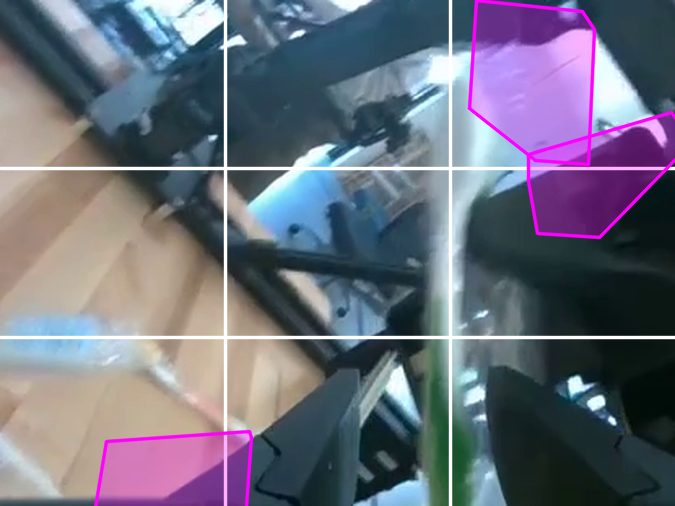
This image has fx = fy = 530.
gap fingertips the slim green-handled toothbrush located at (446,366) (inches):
0.2
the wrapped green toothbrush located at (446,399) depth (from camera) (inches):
4.3
